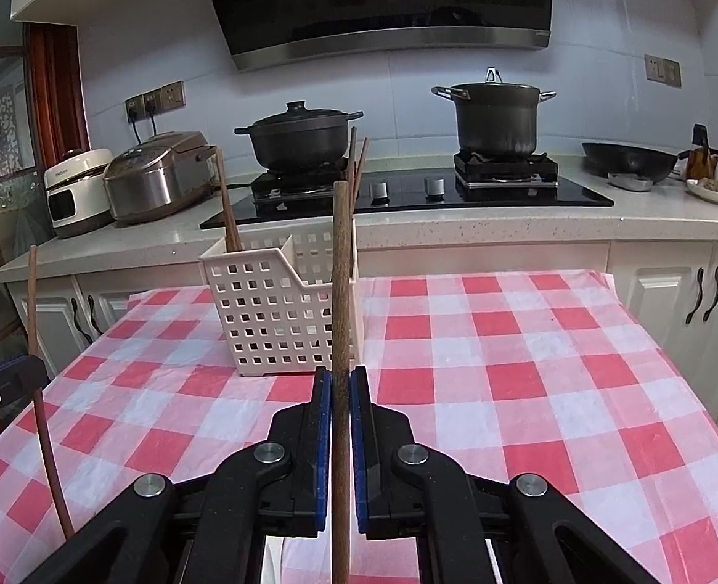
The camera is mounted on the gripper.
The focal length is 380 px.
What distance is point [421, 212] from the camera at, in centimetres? About 62.1cm from the camera.
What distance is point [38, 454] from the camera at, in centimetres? About 28.4cm from the camera.
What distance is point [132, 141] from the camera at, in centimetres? About 114.6cm from the camera.
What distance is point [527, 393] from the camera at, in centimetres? About 33.9cm from the camera.
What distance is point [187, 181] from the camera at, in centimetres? About 91.2cm from the camera.
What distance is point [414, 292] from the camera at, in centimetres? About 56.8cm from the camera.
